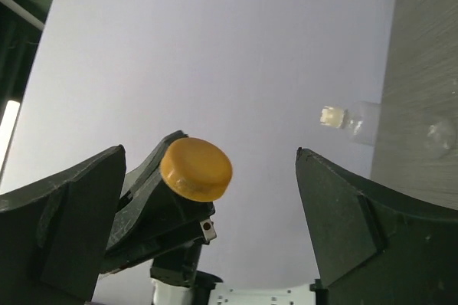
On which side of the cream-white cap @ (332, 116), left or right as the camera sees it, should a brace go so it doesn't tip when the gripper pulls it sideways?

left

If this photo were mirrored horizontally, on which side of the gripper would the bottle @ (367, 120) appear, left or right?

left

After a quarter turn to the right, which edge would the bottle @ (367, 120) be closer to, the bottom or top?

bottom

